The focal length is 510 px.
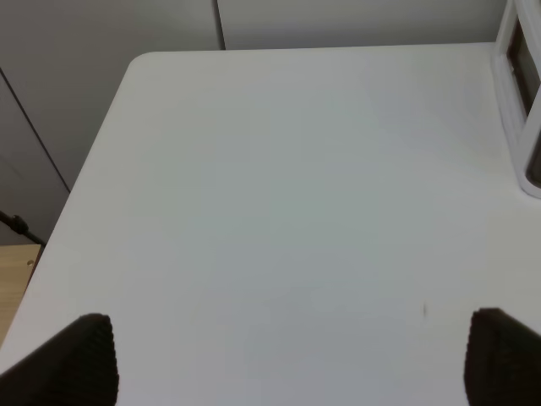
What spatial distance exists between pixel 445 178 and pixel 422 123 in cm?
8.1

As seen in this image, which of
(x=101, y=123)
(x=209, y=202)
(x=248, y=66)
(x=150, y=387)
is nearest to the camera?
(x=150, y=387)

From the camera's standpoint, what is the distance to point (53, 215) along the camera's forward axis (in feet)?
3.496

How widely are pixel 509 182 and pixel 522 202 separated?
26 mm

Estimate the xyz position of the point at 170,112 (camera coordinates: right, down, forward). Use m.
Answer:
(-0.115, -0.101, 0.594)

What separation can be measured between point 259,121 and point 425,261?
242 millimetres

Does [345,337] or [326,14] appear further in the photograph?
[326,14]

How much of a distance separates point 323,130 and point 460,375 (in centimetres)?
28.3

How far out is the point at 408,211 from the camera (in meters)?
0.476

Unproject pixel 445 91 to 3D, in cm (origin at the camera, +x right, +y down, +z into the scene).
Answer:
(19.9, -12.3, 58.5)

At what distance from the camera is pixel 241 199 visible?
499 millimetres

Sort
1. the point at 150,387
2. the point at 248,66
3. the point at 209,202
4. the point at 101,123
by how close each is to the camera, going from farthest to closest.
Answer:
the point at 101,123 > the point at 248,66 > the point at 209,202 > the point at 150,387

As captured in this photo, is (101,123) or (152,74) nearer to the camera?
(152,74)

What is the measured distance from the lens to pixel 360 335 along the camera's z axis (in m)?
0.399

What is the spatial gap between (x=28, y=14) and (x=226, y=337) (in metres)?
0.557

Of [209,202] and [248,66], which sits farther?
[248,66]

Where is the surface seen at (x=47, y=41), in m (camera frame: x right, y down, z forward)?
(-0.316, -0.226, 0.739)

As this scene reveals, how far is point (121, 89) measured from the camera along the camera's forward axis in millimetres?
632

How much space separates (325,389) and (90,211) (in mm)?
279

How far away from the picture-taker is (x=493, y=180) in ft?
1.620

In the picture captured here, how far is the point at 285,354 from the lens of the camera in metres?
0.393

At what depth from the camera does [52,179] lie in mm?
981

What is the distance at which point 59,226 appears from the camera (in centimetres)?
49.1
